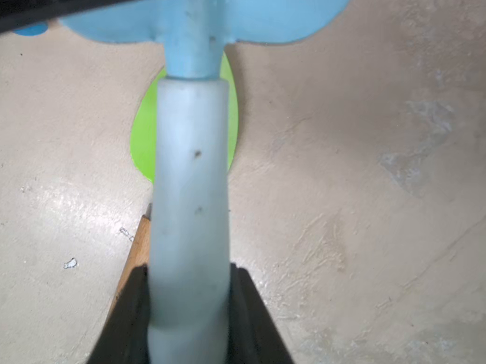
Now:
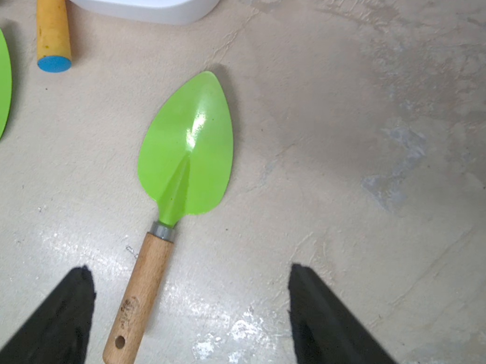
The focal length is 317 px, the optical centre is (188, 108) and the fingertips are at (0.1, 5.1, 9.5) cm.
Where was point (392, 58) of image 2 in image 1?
[423, 20]
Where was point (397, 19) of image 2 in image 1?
out of view
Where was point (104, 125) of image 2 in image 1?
[90, 98]
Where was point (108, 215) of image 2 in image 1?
[99, 196]
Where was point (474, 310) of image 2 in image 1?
out of view
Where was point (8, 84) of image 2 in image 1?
out of view
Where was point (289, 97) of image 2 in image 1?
[303, 65]
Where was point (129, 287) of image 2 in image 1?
[125, 272]
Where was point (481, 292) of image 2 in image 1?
out of view
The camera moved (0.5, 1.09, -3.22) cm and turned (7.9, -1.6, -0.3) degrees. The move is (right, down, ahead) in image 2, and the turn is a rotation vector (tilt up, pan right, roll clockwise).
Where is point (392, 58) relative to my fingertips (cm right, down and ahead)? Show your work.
Same point in image 1: (423, 20)
Lens distortion: small
With the camera's turn undone = (423, 20) rotated by (-7.9, 1.6, 0.3) degrees = (430, 66)
Parallax in x = 430 - 392 = 38 px
Pixels from centre = 430 - 188 = 242 px
Depth = (focal length * move right - pixels from centre * move ahead) / parallax = (317 * 0.5 - 242 * (-3.22)) / 38 = (158.5 - (-779.24)) / 38 = 937.74 / 38 = 24.7 cm
Right of the camera ~ 16.0 cm
Down from the camera ~ -3.7 cm
From the fingertips = (right, down, depth) - fingertips = (16.0, -3.7, 24.7) - (0.1, 5.1, 9.5) = (15.9, -8.8, 15.2) cm
Between the fingers? no
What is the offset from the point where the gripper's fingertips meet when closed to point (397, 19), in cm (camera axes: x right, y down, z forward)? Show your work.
Same point in image 1: out of view, so can't triangulate
Estimated depth ~ 24.4 cm
Right of the camera ~ 16.2 cm
Down from the camera ~ -6.4 cm
From the fingertips = (right, down, depth) - fingertips = (16.2, -6.4, 24.4) - (0.1, 5.1, 9.5) = (16.1, -11.5, 14.9) cm
Between the fingers? no
